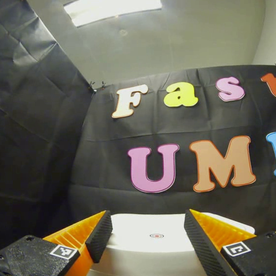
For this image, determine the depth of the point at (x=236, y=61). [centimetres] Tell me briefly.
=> I'd estimate 163 centimeters.
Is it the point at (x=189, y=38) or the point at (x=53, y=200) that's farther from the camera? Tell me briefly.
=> It would be the point at (x=189, y=38).
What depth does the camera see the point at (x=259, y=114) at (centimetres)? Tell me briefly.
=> It's 68 centimeters away.
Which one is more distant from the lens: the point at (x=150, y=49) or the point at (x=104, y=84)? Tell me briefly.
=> The point at (x=150, y=49) is more distant.
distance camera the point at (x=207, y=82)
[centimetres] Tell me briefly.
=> The camera is 91 centimeters from the point at (x=207, y=82).
